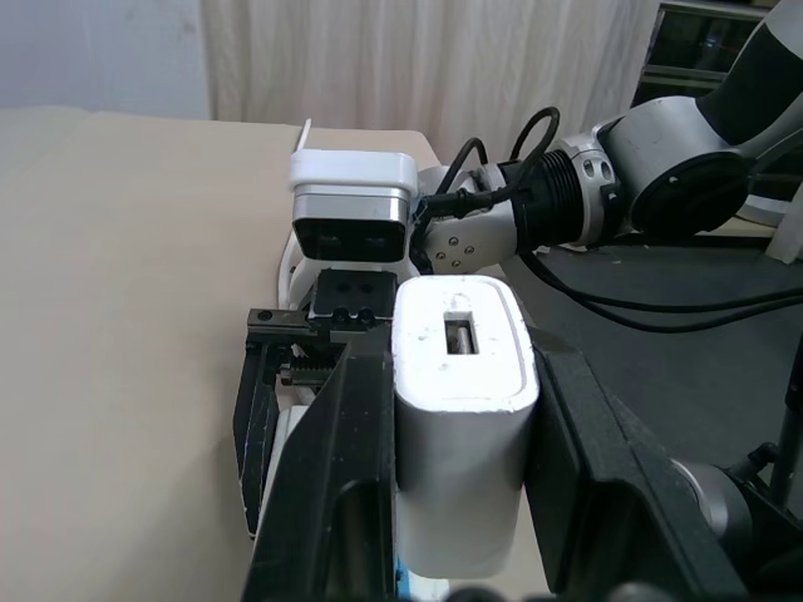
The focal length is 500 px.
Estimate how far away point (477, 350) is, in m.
0.079
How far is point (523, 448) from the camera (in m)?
0.076
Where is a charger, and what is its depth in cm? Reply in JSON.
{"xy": [461, 415], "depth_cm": 7.0}
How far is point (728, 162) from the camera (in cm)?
25.7
